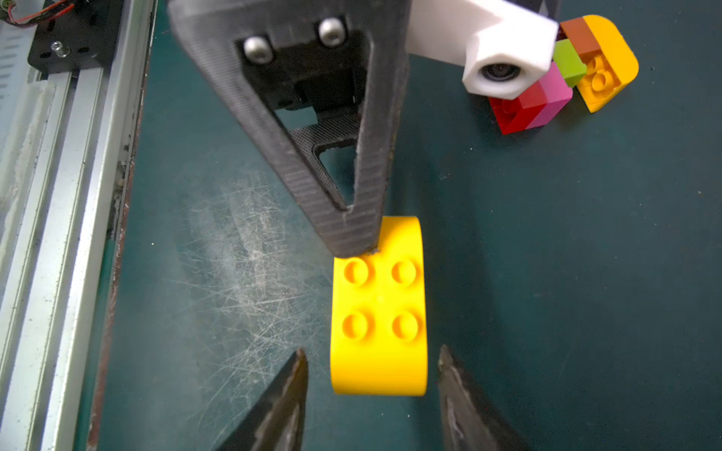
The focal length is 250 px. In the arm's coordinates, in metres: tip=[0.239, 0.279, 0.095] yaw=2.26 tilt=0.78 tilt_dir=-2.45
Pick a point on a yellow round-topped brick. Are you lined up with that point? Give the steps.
Yellow round-topped brick: pixel (378, 308)
Where the gripper would land if lowered vertically: (366, 366)
Gap right in the image ≈ 0.004 m
Gap up in the image ≈ 0.019 m
Image right, in the arm's axes = (cos(yaw), sin(yaw)) = (cos(2.26), sin(2.26)) = (-0.636, 0.772)
Image up, in the arm's axes = (-sin(yaw), cos(yaw)) = (-0.772, -0.636)
Move = gap right × image right + gap up × image up = 0.004 × (-0.636, 0.772) + 0.019 × (-0.772, -0.636) = (-0.017, -0.009) m
New position = tip + move = (0.239, 0.279) + (-0.017, -0.009) = (0.222, 0.270) m
Length of the move = √((-0.017)² + (-0.009)²) = 0.019 m
Lined up (within 0.02 m)? 0.019 < 0.02, so yes
